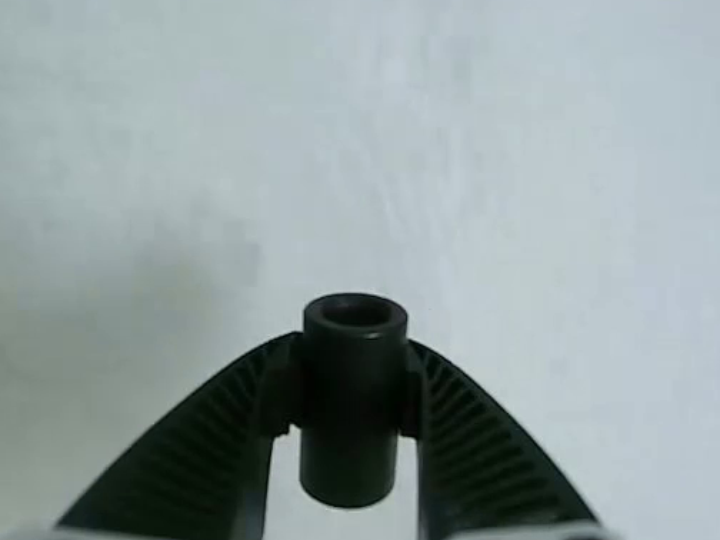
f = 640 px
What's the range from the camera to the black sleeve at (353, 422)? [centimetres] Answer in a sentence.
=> The camera is separated from the black sleeve at (353, 422) by 12.4 centimetres.
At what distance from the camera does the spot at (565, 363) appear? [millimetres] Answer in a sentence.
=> The z-distance from the camera to the spot at (565, 363) is 199 millimetres.
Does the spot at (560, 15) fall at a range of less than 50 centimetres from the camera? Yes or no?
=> Yes.
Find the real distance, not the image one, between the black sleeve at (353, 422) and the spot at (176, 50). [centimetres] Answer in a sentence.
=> The black sleeve at (353, 422) and the spot at (176, 50) are 13.3 centimetres apart.
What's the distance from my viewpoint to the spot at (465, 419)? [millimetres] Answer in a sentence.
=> Relative to the camera, the spot at (465, 419) sits at a depth of 109 millimetres.
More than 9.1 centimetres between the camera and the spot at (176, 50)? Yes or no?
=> Yes.
